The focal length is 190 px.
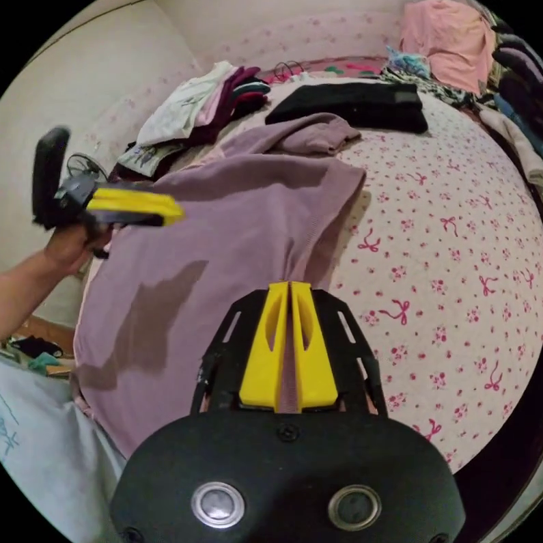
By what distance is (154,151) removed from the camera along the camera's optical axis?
46.5cm

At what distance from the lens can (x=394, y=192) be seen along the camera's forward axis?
0.673 ft

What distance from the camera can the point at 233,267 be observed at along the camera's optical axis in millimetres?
232

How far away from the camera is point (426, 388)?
0.112 m

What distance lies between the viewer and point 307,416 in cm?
4.5

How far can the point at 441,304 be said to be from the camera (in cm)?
13.6

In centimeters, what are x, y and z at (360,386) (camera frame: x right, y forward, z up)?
(3.2, 5.6, -4.1)

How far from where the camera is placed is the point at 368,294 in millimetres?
170

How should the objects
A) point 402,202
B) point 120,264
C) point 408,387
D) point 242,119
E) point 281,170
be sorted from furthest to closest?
point 242,119
point 120,264
point 281,170
point 402,202
point 408,387

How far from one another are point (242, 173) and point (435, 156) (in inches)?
12.35

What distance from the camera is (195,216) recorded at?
308 mm

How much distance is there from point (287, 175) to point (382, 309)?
0.688ft

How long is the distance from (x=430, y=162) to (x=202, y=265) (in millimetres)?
375

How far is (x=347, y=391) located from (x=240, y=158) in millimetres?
306

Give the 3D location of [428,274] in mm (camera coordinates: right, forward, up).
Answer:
(158, 152, 0)

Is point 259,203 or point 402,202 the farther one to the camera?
point 259,203

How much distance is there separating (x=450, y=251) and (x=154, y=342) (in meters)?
0.388

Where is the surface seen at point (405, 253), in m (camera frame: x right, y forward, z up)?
(0.141, 0.171, 0.022)

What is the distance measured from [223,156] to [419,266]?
0.411 metres

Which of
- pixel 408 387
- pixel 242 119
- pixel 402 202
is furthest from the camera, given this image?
pixel 242 119

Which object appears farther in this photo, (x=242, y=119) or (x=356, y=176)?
(x=242, y=119)

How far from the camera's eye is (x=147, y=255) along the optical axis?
1.046 ft

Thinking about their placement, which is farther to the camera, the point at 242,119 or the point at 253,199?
the point at 242,119
